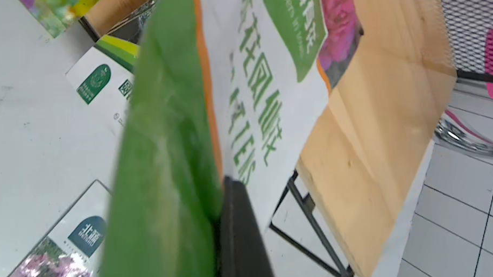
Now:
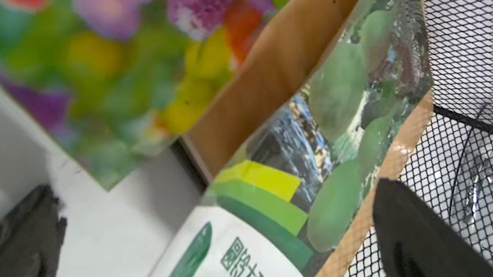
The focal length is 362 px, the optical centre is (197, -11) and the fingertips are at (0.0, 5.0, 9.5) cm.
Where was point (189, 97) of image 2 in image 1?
[85, 1]
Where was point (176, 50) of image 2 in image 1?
out of view
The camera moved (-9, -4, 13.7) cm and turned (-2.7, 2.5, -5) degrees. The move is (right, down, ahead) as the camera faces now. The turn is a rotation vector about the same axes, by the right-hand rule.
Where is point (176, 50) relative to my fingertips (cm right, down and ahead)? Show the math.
In image 1: out of view, so can't triangulate
Depth by eye ≈ 8.3 cm
Right of the camera = (x − centre x) × depth ÷ focal length = (176 − 197) × 8.3 ÷ 362 = -0.5 cm
Down from the camera = (y − centre y) × depth ÷ focal length = (50 − (-11)) × 8.3 ÷ 362 = 1.4 cm
Offset = (right, down, depth) − fingertips = (-0.5, 1.4, 8.3) − (0.0, 5.0, 9.5) = (-0.5, -3.6, -1.2) cm
Is that point where the fingertips would close? no
